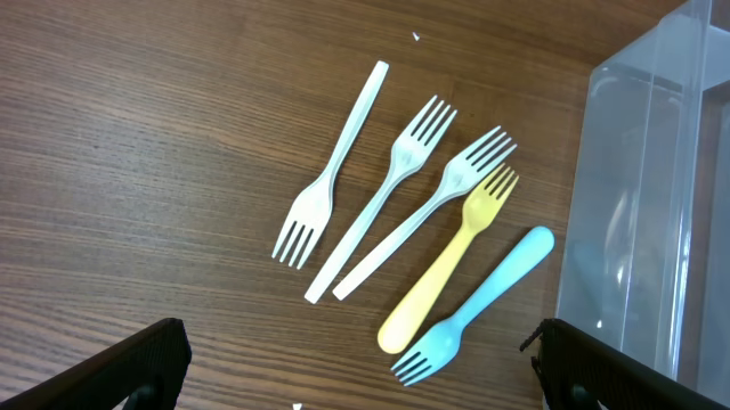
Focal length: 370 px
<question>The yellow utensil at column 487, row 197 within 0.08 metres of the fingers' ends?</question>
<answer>no</answer>
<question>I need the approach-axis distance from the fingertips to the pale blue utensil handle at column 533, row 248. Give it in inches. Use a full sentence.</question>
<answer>Measured along the approach axis, the fingertips are short of the pale blue utensil handle at column 533, row 248 by 6.4 inches.</answer>
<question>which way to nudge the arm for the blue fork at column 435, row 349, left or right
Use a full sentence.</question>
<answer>Horizontally, the blue fork at column 435, row 349 is offset from the gripper to the right.</answer>
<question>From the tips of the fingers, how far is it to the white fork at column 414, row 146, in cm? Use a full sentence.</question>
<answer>The distance separating the white fork at column 414, row 146 from the fingertips is 19.9 centimetres.</answer>
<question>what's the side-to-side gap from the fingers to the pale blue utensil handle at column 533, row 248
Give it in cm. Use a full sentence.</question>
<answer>To be in line with the pale blue utensil handle at column 533, row 248, the fingertips should slide 12.6 centimetres to the right.</answer>
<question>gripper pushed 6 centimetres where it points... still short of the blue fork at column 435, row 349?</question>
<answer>yes</answer>
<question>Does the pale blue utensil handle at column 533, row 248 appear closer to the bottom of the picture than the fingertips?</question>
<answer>No.</answer>
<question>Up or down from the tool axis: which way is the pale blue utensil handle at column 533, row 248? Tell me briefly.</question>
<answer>You'd move down.</answer>
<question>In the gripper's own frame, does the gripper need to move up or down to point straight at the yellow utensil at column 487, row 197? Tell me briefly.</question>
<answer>The gripper should go down.</answer>
